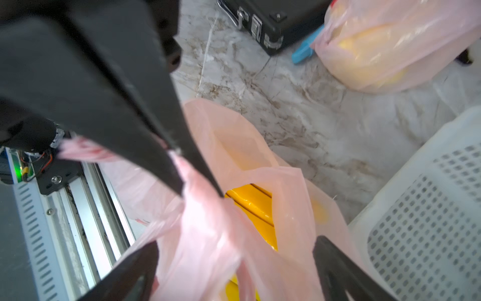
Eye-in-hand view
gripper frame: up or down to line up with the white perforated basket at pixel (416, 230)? In the gripper frame, the vertical direction toward the white perforated basket at pixel (416, 230) is down.
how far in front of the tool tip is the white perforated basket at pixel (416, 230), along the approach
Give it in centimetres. Roughly 12.1 centimetres ahead of the tips.
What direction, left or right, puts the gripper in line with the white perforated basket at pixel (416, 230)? For the white perforated basket at pixel (416, 230), it's right.
